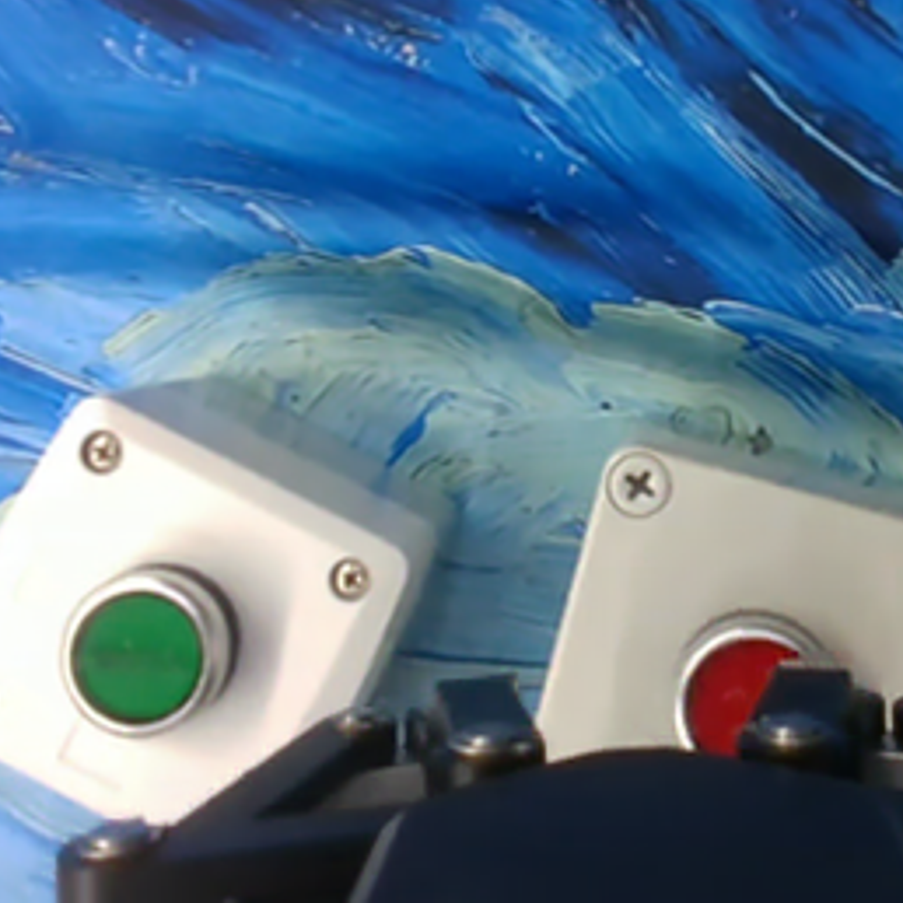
Operator: Can I get the width of the small green button seen at (141, 645)?
(A) 5.1 cm
(B) 2.3 cm
Robot: B
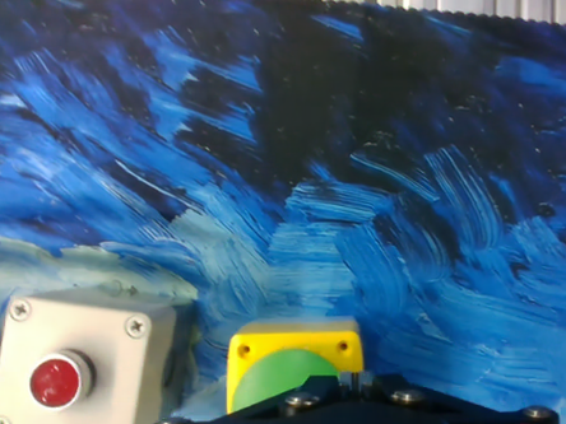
Operator: Can I get the width of the red button?
(A) 2.4 cm
(B) 3.6 cm
Robot: A
